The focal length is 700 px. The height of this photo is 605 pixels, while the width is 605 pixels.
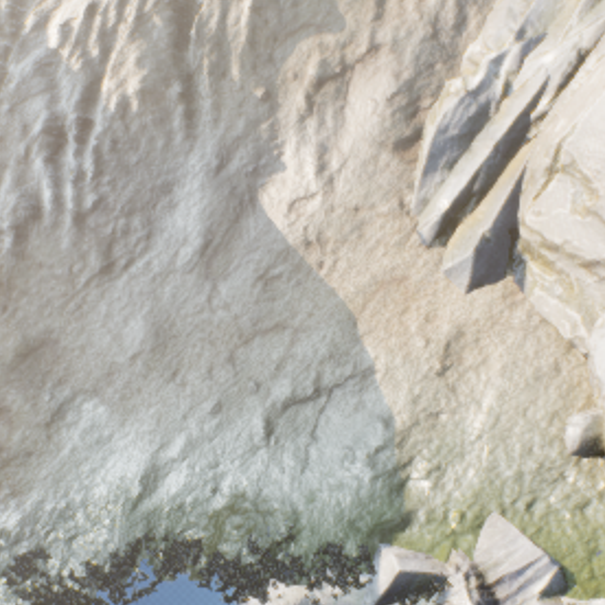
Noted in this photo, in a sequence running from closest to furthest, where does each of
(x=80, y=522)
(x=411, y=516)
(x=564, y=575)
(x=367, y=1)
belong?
(x=564, y=575) < (x=411, y=516) < (x=80, y=522) < (x=367, y=1)

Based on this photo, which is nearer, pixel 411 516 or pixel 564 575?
pixel 564 575

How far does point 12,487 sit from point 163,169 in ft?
44.9

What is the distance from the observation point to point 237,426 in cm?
1921

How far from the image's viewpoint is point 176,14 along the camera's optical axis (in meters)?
32.8

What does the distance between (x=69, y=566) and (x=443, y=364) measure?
435 inches

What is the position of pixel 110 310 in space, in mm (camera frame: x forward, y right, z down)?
(24727, -6990, 356)

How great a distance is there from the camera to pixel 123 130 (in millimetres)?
29233

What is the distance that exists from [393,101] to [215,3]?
38.3 ft

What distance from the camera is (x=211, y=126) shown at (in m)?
28.3

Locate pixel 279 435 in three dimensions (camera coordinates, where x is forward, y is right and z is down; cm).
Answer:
(1835, -68, 357)

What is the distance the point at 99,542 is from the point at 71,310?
10.1 metres

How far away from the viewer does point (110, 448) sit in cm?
2063

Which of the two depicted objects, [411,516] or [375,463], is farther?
[375,463]

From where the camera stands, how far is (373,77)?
25833 millimetres

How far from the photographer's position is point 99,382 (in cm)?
2293

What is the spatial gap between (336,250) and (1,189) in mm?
16264

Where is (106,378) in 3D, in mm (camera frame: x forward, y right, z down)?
(22948, -6679, 2613)

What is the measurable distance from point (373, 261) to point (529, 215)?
4.68m

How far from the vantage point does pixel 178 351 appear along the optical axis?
22.4 meters

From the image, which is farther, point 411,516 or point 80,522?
point 80,522

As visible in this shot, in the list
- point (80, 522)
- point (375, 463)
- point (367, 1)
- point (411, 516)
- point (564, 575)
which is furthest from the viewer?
point (367, 1)

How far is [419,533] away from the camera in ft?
47.6
